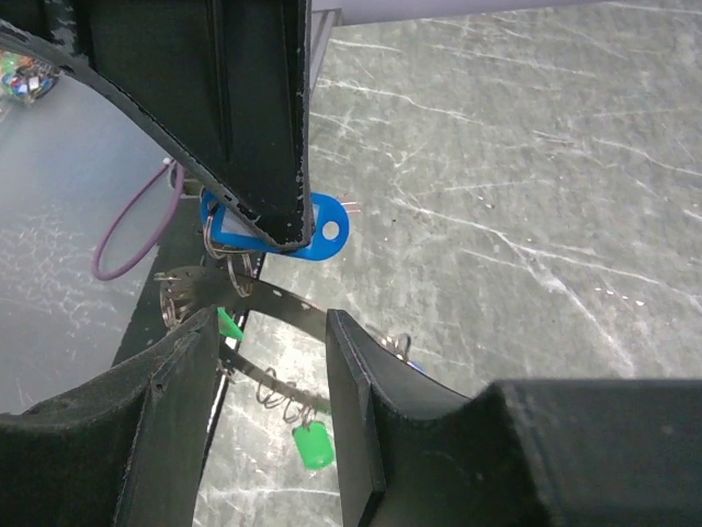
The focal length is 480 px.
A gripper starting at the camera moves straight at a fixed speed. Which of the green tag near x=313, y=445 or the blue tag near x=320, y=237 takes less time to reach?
the blue tag
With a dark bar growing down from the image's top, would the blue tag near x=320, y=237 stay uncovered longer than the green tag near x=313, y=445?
no
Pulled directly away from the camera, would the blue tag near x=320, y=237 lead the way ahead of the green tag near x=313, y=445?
no
